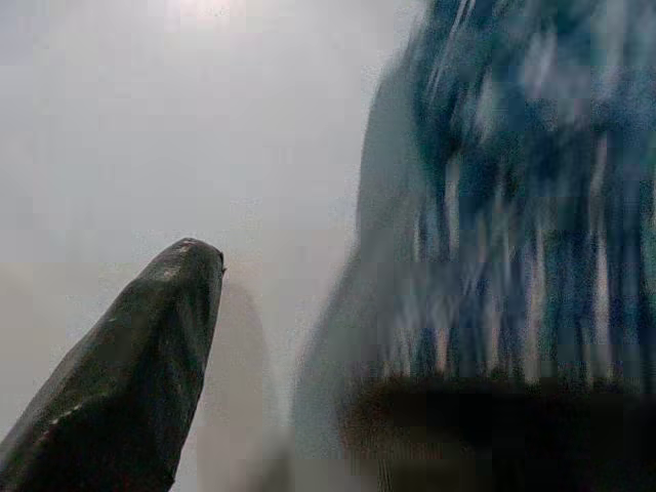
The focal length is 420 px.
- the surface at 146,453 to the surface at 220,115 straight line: 3.8in
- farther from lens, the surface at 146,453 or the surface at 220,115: the surface at 220,115
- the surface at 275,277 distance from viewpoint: 4.6in
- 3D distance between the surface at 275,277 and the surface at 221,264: 0.7in
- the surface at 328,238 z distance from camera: 4.9in
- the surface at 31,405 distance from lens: 2.4in
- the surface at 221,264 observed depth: 4.2in
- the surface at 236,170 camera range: 4.8in
